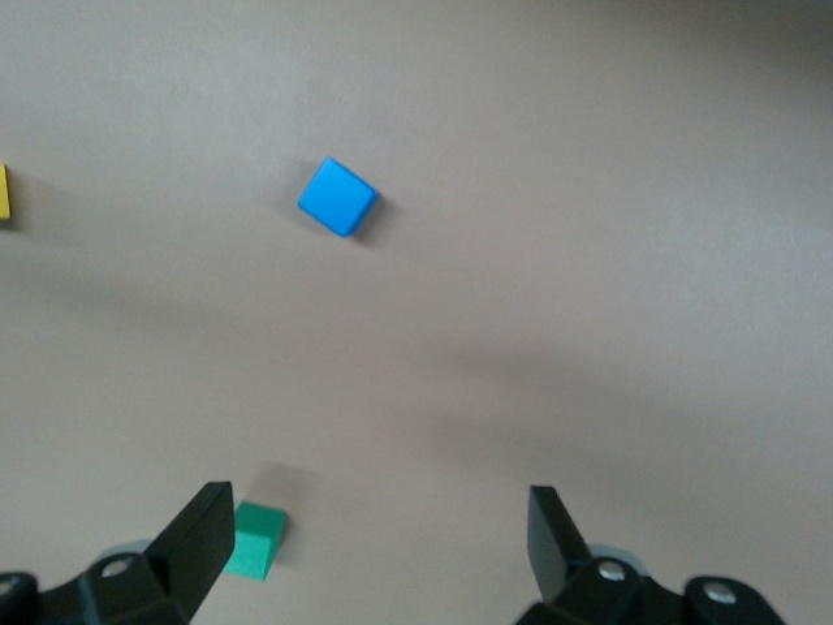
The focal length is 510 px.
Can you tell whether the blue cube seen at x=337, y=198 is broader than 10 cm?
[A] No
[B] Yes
[A]
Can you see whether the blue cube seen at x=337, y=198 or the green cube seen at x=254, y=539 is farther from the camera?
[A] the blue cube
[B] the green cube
[B]
